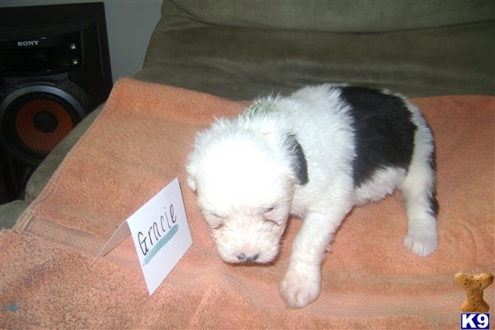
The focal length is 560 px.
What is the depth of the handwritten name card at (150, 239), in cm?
43.9
